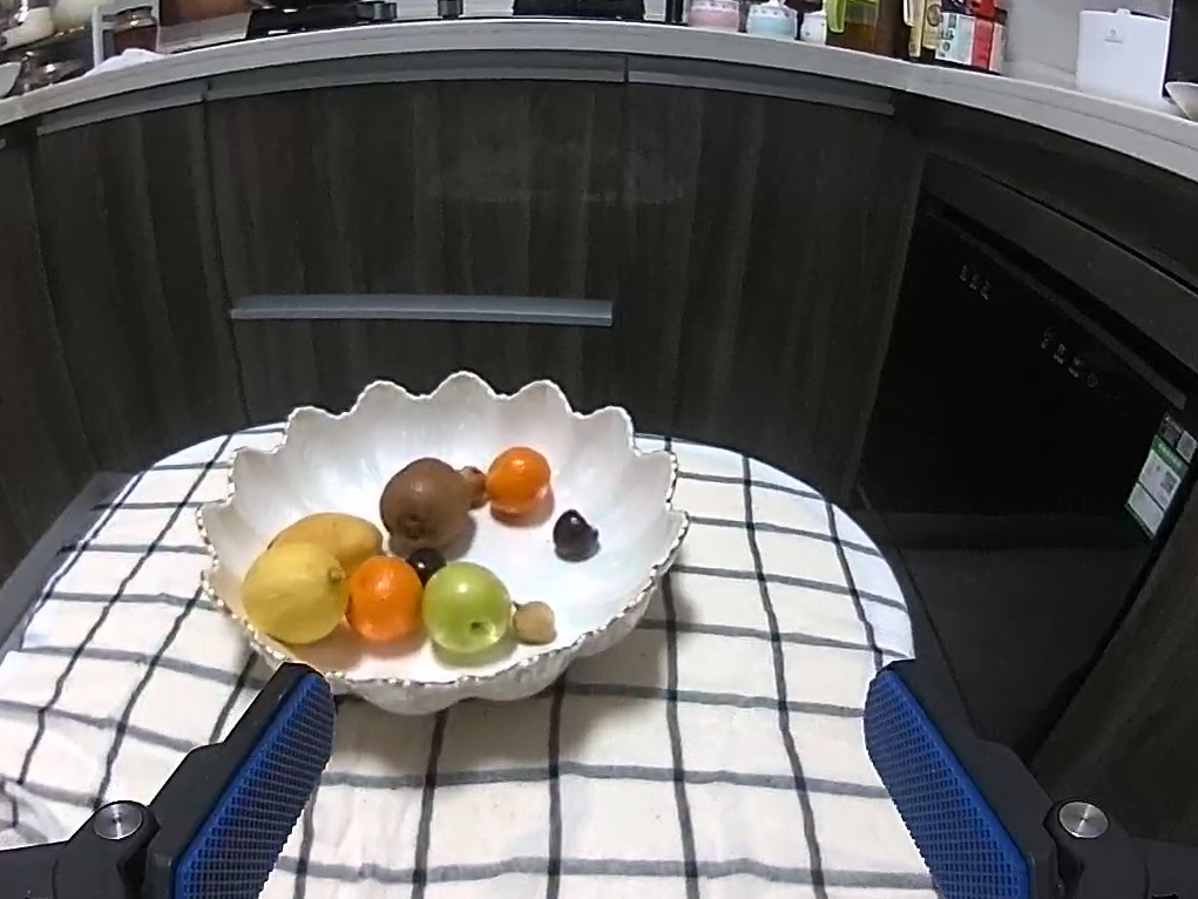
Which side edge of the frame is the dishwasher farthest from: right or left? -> left
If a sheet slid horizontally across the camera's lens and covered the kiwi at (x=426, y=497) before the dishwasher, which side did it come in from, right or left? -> left
